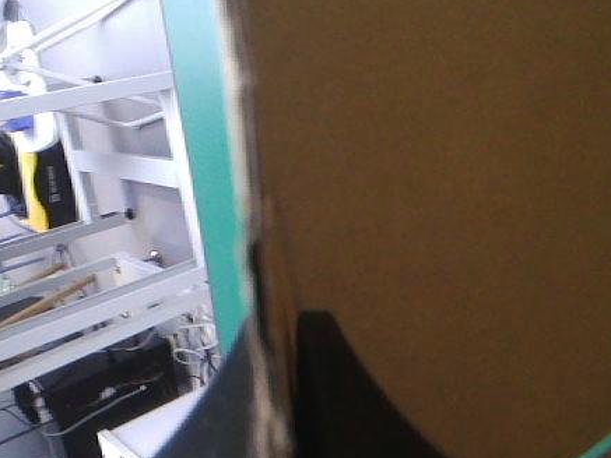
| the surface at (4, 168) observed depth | 3.44m |
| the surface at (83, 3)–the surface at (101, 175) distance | 0.71m |
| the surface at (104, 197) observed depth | 3.01m |
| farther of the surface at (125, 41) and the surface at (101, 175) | The surface at (101, 175) |
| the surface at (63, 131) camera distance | 2.87m |
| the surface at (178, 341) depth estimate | 2.37m |
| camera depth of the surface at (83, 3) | 2.59m |
